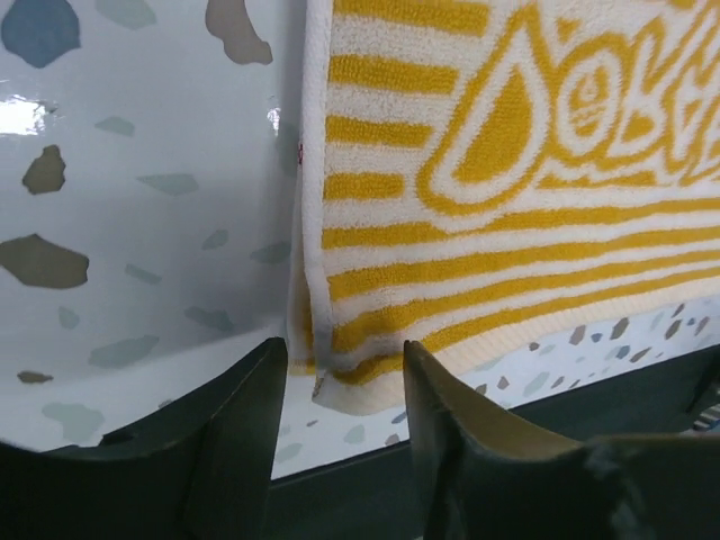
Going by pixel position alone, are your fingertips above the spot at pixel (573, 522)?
yes
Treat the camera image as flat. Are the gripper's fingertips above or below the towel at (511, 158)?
below
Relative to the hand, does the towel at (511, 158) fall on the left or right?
right
